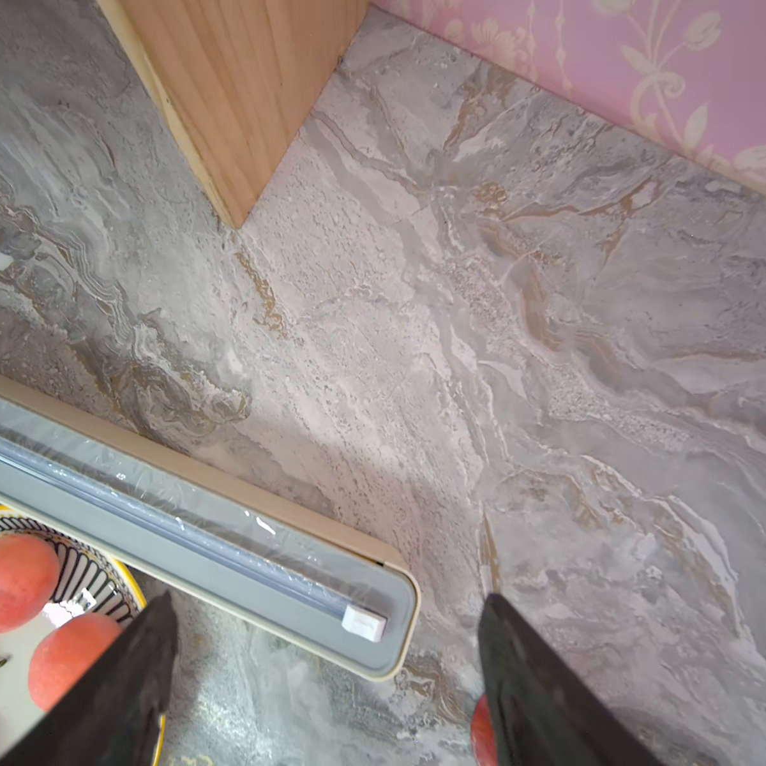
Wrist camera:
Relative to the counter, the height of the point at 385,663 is 6.1 cm.
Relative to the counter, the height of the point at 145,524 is 6.2 cm.
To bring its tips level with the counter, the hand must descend 19.5 cm.
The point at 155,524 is 6.2 cm above the counter.
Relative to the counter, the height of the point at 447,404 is 0.0 cm.
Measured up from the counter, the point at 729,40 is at 6.7 cm.
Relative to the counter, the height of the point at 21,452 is 6.2 cm.
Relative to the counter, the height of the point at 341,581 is 6.2 cm.
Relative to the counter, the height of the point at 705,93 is 3.6 cm.
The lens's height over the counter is 29.7 cm.
